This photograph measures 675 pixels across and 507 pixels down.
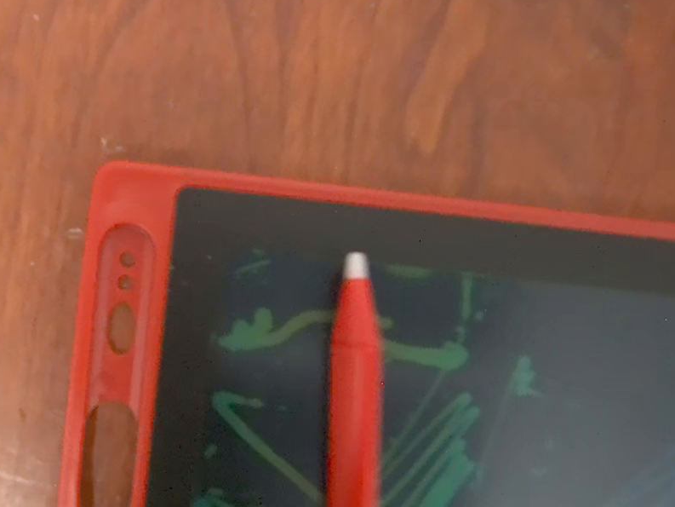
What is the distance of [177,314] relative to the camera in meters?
0.099

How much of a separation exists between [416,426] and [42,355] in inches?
2.78

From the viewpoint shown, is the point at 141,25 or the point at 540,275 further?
the point at 540,275

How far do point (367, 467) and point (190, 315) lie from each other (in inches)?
1.61

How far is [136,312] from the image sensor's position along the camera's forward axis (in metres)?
0.098

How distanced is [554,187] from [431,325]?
1.28 inches

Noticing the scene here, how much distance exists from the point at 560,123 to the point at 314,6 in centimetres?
4.9

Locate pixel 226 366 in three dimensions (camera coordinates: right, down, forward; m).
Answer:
(-0.020, 0.019, 0.102)

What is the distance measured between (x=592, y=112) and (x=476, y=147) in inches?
0.85

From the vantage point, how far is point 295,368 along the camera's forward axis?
0.106 meters

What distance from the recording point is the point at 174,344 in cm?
9.9

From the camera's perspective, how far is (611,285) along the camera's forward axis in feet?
0.403

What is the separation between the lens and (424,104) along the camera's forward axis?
4.44 inches

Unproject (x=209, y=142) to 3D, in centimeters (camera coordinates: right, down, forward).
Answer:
(-2.3, -1.8, 10.1)

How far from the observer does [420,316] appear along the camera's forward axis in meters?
0.113

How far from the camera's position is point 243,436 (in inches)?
4.08

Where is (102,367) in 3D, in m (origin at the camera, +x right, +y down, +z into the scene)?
(-0.043, 0.019, 0.097)

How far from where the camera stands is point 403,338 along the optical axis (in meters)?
0.112
